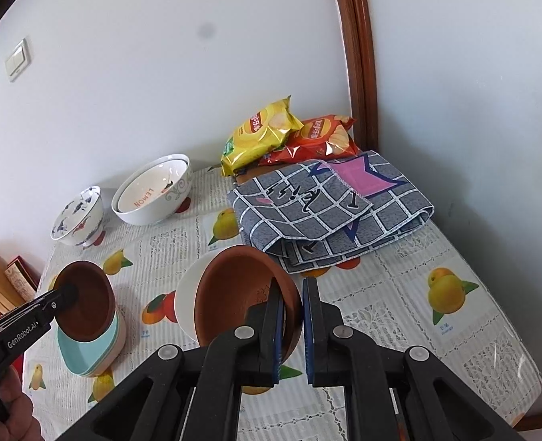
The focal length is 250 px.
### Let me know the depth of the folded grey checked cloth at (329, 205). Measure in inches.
13.8 in

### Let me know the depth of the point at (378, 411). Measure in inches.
1.6 in

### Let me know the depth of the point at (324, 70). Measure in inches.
20.3 in

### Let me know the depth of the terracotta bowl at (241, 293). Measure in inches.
5.5 in

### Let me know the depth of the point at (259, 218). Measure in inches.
12.3 in

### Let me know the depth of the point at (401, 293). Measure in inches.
10.0 in

